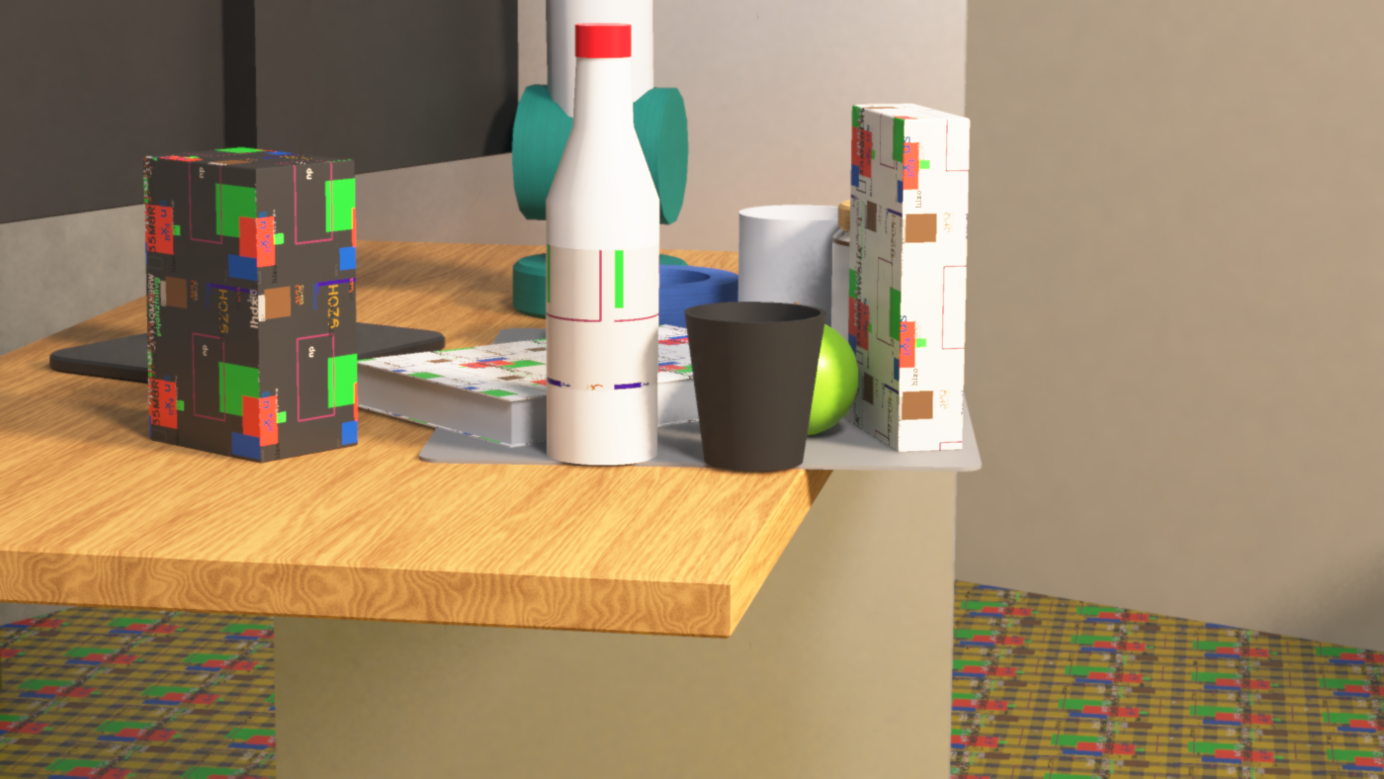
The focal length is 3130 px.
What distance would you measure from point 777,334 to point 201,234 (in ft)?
1.039

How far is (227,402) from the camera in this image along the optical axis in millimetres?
1681

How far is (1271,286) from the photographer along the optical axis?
457.4cm

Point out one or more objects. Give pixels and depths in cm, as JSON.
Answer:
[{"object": "box", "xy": [908, 274], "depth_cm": 168.5}]

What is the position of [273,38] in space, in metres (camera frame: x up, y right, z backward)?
(0.218, -0.260, -1.943)

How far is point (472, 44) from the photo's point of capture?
2.165 meters

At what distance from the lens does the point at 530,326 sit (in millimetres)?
2142

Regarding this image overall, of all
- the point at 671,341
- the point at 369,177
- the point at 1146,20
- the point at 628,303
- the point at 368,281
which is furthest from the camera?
the point at 1146,20

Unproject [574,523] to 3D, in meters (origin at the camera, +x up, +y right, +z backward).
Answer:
(-0.066, -0.057, -1.531)

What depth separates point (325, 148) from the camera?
203.9 cm

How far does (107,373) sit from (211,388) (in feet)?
0.830

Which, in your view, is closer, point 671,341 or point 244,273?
point 244,273

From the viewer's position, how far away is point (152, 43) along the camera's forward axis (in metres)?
1.889

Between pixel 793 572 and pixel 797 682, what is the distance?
93 mm

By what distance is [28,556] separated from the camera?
57.91 inches

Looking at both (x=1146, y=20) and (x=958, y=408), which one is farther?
(x=1146, y=20)

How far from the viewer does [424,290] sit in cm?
231.0

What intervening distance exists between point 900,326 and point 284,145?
1.551ft
